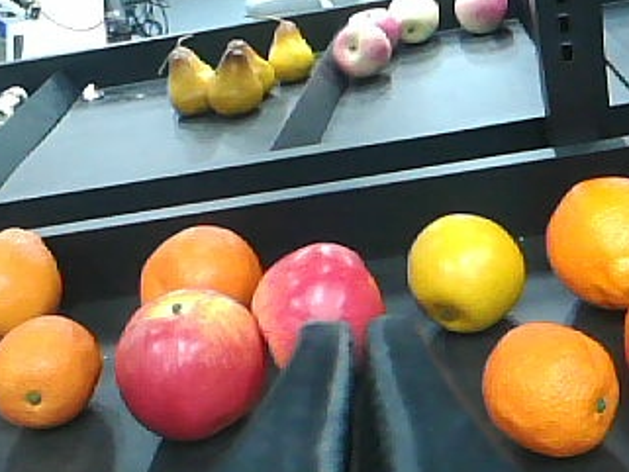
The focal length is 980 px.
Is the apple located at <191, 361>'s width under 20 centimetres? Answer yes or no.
Yes.

